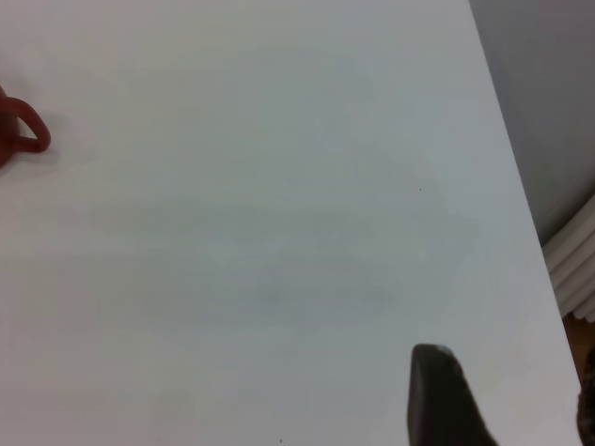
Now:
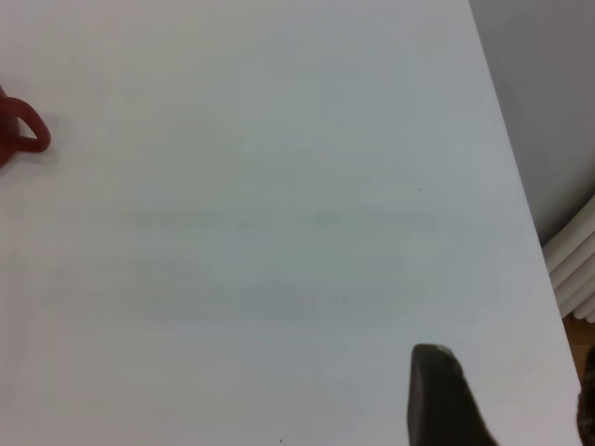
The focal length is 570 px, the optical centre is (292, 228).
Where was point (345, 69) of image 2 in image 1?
[345, 69]
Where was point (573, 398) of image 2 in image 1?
[574, 399]
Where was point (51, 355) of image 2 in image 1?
[51, 355]
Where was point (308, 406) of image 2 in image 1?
[308, 406]
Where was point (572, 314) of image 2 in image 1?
[572, 313]
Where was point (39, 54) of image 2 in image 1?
[38, 54]
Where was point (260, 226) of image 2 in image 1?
[260, 227]
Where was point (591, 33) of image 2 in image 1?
[591, 33]
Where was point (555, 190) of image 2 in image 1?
[555, 190]
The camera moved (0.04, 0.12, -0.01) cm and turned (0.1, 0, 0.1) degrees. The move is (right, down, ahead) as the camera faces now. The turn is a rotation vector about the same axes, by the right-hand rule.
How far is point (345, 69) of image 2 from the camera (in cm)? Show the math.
Same point in image 1: (345, 69)
Lens distortion: small
Without the rotation = (345, 69) rotated by (-0.1, 0, -0.1) degrees = (345, 70)
Shift in y = 70 − 69 = 1 px, too small to triangulate
Depth ≈ 64.4 cm
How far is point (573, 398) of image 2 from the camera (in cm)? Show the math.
Same point in image 1: (574, 399)
Lens distortion: small
Without the rotation = (574, 399) rotated by (-0.1, 0, -0.1) degrees = (574, 400)
Shift in y = 400 − 398 = 2 px, too small to triangulate
Depth ≈ 47.0 cm
